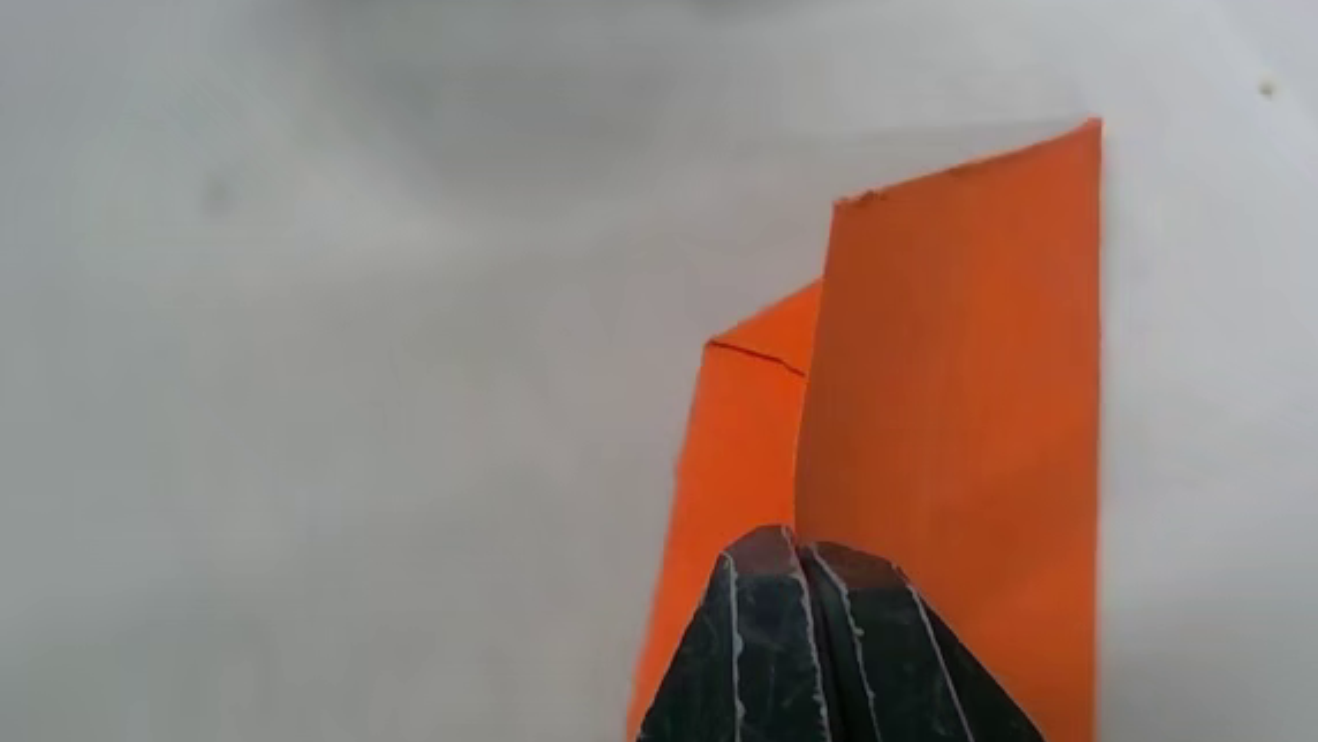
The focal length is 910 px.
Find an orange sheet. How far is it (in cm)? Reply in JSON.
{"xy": [991, 503], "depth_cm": 12.7}
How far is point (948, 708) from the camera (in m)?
0.066
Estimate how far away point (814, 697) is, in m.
0.064
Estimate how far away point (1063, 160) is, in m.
0.163
